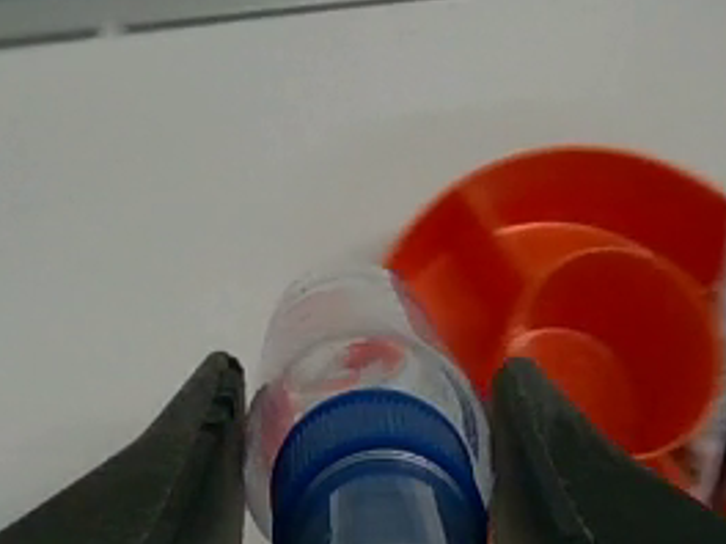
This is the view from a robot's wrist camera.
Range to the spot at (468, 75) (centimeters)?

Approximately 46.2 cm

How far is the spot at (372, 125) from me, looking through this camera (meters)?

Approximately 0.454 m

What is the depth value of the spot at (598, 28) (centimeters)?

Approximately 47.0 cm

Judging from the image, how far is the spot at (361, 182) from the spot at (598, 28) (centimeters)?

Approximately 12.8 cm

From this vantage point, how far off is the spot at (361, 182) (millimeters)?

Approximately 447 mm

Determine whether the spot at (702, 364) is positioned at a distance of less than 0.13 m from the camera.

Nope

